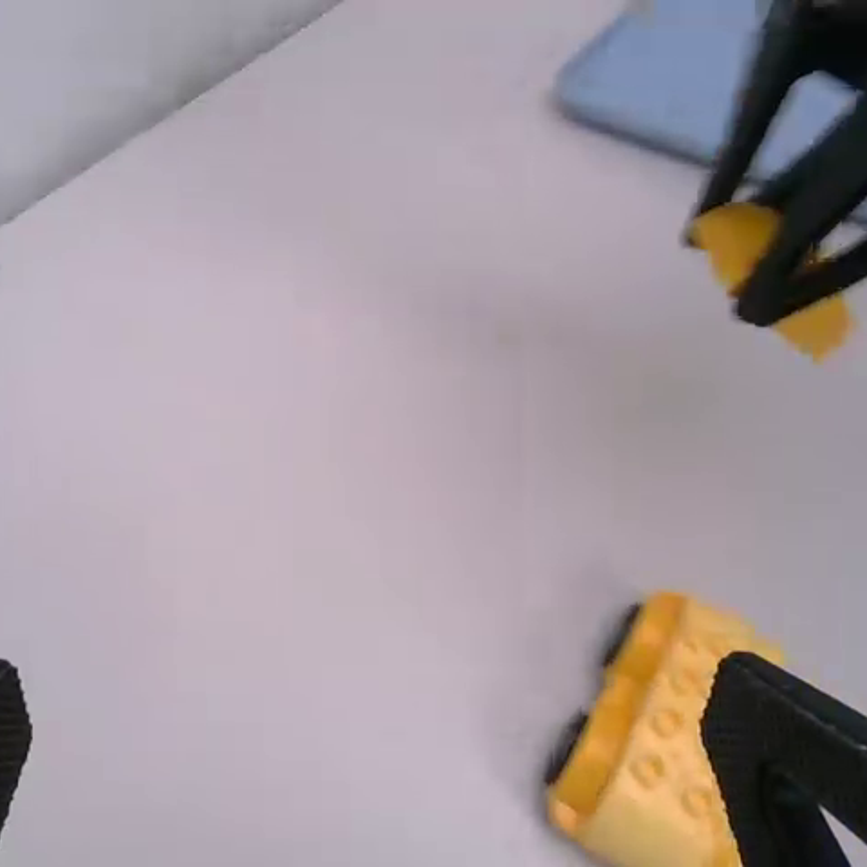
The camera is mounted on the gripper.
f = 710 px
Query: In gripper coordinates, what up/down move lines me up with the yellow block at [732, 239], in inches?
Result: 1.3 inches up
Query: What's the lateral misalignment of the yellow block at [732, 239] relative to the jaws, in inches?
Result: 4.5 inches to the right
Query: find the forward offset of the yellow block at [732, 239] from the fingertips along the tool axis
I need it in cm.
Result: approx. 15.4 centimeters
